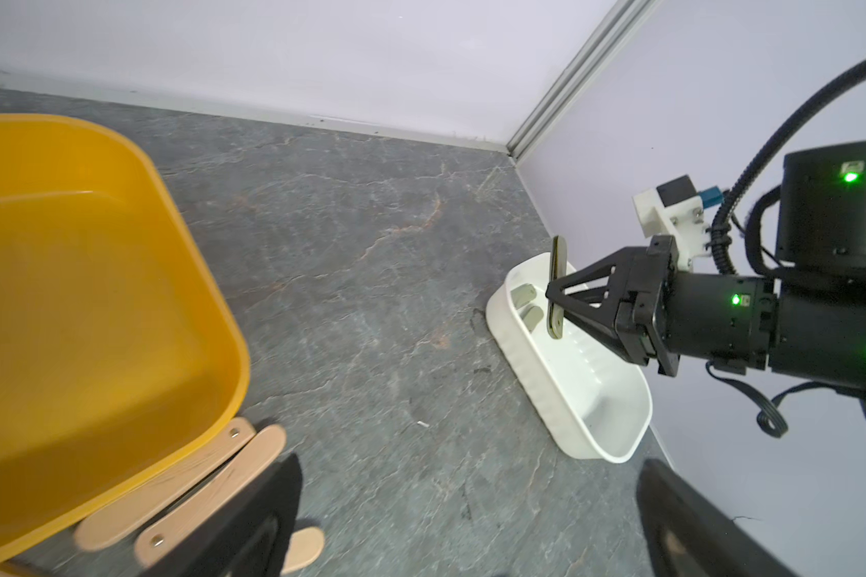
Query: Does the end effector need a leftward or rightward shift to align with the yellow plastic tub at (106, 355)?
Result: left
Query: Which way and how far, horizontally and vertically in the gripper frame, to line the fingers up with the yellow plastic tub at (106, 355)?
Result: 10.0 inches left and 2.6 inches down
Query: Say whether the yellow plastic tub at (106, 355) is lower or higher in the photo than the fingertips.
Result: higher
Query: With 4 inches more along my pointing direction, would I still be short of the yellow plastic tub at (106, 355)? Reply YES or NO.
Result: YES
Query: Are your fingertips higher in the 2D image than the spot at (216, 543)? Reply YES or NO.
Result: YES
